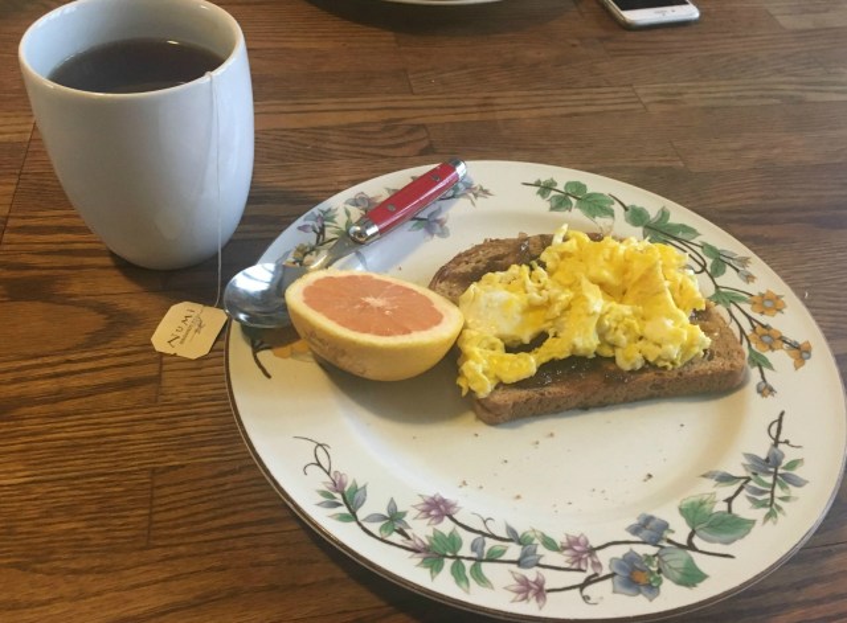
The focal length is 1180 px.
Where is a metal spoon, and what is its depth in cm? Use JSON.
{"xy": [380, 220], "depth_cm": 52.0}
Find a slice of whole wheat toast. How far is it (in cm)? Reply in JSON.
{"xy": [582, 369], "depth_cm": 47.7}
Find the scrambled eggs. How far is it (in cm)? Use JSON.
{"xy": [580, 310], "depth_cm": 46.8}
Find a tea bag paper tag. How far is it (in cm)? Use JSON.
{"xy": [188, 330], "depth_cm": 49.3}
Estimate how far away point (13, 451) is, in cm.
44.8
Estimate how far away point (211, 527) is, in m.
0.434
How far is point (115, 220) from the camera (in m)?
0.478
